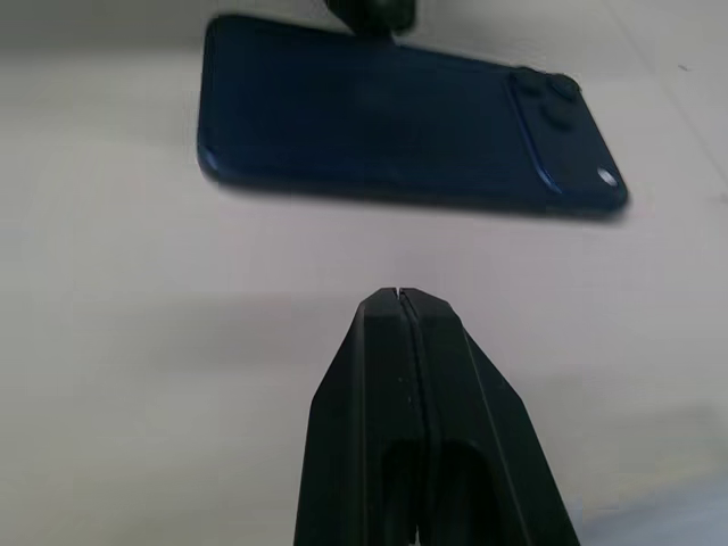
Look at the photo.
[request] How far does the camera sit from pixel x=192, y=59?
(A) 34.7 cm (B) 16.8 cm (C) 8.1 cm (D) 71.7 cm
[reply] B
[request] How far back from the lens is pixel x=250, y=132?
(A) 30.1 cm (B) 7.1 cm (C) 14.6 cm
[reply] C
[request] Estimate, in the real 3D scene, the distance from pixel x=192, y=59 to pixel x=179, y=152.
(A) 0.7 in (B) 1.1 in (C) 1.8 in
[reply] C
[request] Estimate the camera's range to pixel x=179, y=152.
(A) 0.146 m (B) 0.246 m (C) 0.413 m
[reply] A
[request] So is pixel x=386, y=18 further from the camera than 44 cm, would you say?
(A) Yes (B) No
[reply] B
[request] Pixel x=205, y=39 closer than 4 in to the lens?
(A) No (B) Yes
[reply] A
